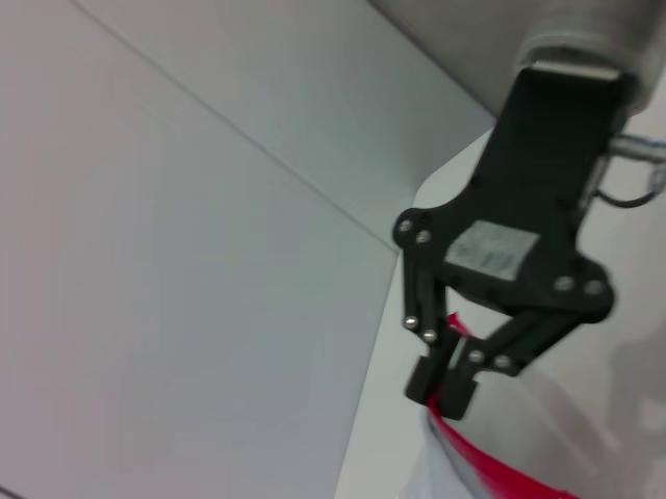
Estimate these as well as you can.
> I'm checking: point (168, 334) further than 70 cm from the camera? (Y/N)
N
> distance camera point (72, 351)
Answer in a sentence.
The camera is separated from point (72, 351) by 46.9 cm.
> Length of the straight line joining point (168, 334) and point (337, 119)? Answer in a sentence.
The 3D distance between point (168, 334) and point (337, 119) comes to 40.8 cm.
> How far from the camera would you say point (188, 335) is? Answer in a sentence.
The camera depth at point (188, 335) is 53.8 cm.
